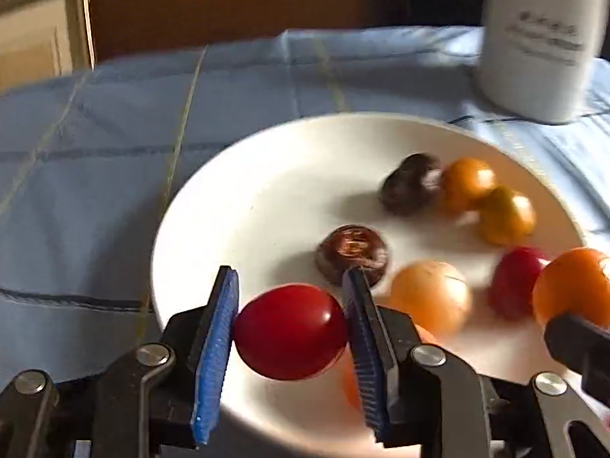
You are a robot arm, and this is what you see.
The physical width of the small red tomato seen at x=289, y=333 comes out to 3.0 cm.
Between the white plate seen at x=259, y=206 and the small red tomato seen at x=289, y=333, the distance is 17.8 cm.
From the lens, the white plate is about 27.5 cm away.
